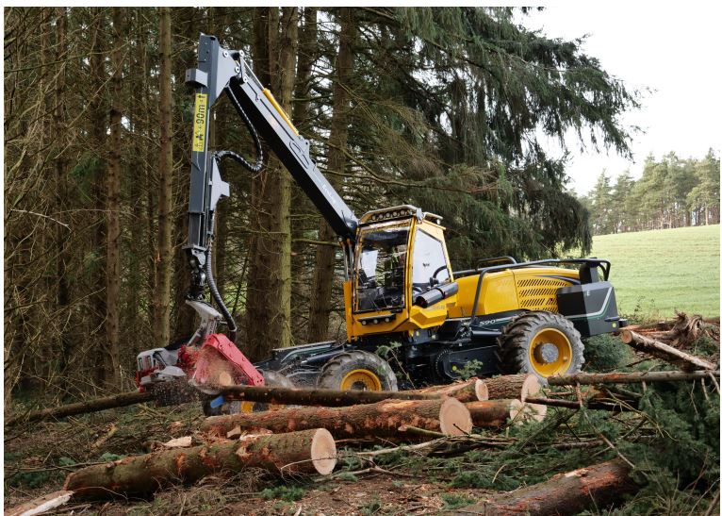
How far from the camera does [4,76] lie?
6125 millimetres

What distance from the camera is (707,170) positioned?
29062 millimetres

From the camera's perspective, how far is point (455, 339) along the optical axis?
947 cm

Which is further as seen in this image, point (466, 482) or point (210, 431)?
point (210, 431)

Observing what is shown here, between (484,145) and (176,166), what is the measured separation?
664 cm

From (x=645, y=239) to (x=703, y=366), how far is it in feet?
99.5

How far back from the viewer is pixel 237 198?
46.8ft

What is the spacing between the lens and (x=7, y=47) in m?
5.96

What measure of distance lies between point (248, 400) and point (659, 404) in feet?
13.1

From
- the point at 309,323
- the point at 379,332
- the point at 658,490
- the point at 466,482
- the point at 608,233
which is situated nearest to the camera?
the point at 658,490

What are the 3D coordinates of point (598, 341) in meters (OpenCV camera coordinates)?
(3.37, 1.19, 10.68)

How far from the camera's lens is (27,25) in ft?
20.4

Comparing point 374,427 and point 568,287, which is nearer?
point 374,427

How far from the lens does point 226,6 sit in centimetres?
1331

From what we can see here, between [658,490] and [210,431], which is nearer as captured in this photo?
[658,490]

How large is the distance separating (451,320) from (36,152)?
5281mm

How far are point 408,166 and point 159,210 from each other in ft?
15.0

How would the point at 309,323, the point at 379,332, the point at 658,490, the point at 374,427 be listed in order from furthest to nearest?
the point at 309,323, the point at 379,332, the point at 374,427, the point at 658,490

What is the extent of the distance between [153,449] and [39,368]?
7.60m

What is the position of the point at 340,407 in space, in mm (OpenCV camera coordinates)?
(-176, 1296, 6539)

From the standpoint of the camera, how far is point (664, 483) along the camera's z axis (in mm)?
4074

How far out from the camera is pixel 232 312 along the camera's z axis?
49.5 ft

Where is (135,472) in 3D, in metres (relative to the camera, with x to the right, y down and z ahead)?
(-1.72, 1.63, 5.73)
